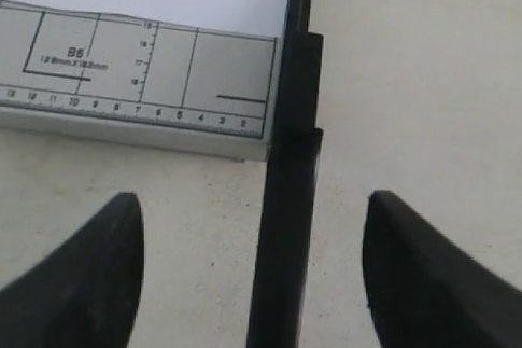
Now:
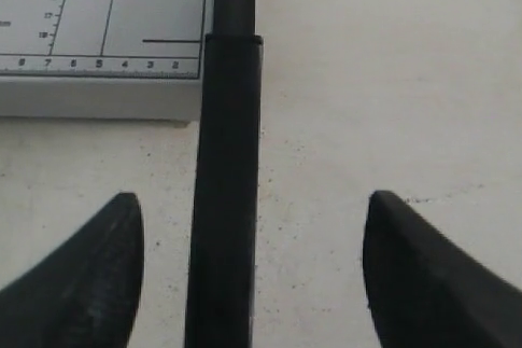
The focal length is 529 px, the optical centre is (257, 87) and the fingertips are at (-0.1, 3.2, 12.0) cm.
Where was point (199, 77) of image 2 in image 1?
[263, 137]
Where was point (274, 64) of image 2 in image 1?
[326, 114]
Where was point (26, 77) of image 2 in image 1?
[119, 121]
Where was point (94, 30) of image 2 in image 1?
[176, 81]
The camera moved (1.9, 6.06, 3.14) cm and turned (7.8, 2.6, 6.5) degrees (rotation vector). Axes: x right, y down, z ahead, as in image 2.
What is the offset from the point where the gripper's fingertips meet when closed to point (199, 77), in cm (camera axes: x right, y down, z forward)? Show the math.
Match in image 1: (263, 137)
Lens distortion: small
Without the rotation = (263, 137) rotated by (-7.8, -2.6, -6.5) degrees = (249, 211)
Disparity in y = 211 - 77 = 134 px
Pixels from centre = 211 - 87 = 124 px
Depth = (focal length · move down - pixels from centre · move ahead) / disparity = (529 · 6.06 - 124 · 3.14) / 134 = (3205.74 - 389.36) / 134 = 2816.38 / 134 = 21.0 cm
Right of the camera = (x - centre x) · depth / focal length = (199 - 257) · 21.0 / 529 = -2.3 cm
Down from the camera = (y - centre y) · depth / focal length = (77 - 87) · 21.0 / 529 = -0.4 cm
From the fingertips = (right, down, depth) - fingertips = (-2.3, -0.4, 21.0) - (-0.1, 3.2, 12.0) = (-2.2, -3.6, 9.0) cm
If I closed now, would that point be between the fingertips? no
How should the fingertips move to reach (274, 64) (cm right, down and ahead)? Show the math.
Match in image 1: (326, 114)
Lens distortion: small
Without the rotation = (326, 114) rotated by (-7.8, -2.6, -6.5) degrees = (309, 180)
Disparity in y = 180 - 64 = 116 px
Pixels from centre = 180 - 87 = 93 px
Depth = (focal length · move down - pixels from centre · move ahead) / disparity = (529 · 6.06 - 93 · 3.14) / 116 = (3205.74 - 292.02) / 116 = 2913.72 / 116 = 25.1 cm
Right of the camera = (x - centre x) · depth / focal length = (274 - 257) · 25.1 / 529 = 0.8 cm
Down from the camera = (y - centre y) · depth / focal length = (64 - 87) · 25.1 / 529 = -1.1 cm
From the fingertips = (right, down, depth) - fingertips = (0.8, -1.1, 25.1) - (-0.1, 3.2, 12.0) = (0.9, -4.3, 13.1) cm
If I closed now, would that point be between the fingertips? no
